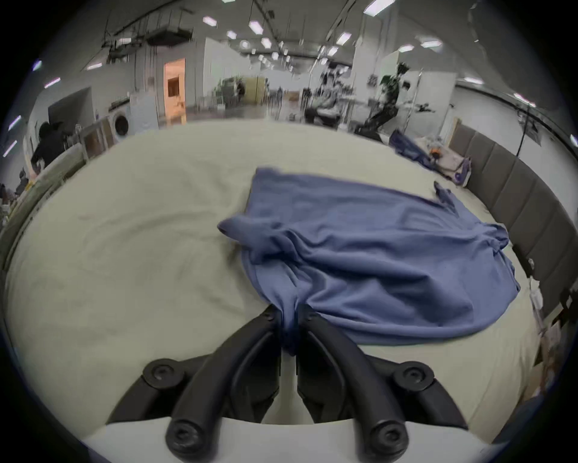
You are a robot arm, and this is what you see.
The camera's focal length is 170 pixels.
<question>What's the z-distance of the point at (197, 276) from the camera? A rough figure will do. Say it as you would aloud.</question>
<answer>thirteen centimetres</answer>
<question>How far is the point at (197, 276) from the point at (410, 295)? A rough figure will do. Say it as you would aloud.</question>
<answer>twenty centimetres</answer>
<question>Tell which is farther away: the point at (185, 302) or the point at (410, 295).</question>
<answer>the point at (410, 295)</answer>
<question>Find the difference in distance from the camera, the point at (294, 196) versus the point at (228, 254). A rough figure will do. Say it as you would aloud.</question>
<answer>seven centimetres</answer>
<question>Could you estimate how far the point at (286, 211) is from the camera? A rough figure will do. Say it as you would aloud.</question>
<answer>nineteen centimetres</answer>
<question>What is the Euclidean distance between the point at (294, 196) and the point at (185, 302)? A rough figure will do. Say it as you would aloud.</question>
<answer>seventeen centimetres</answer>
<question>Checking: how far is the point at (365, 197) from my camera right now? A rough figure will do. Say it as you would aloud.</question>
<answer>twenty-three centimetres</answer>
